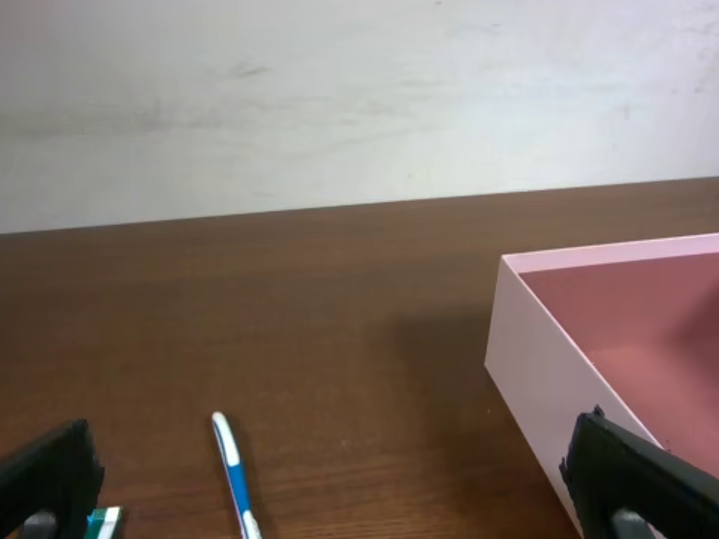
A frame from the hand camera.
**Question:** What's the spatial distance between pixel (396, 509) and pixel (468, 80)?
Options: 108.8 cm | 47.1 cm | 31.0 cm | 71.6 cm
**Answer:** 47.1 cm

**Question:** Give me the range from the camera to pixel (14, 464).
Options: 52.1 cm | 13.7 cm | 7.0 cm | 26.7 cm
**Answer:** 7.0 cm

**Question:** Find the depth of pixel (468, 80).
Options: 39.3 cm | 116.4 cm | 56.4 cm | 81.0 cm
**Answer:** 56.4 cm

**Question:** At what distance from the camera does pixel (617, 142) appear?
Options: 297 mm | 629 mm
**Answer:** 629 mm

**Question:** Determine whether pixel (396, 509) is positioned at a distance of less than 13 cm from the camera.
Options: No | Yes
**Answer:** No

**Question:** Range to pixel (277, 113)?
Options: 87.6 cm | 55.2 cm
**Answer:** 55.2 cm

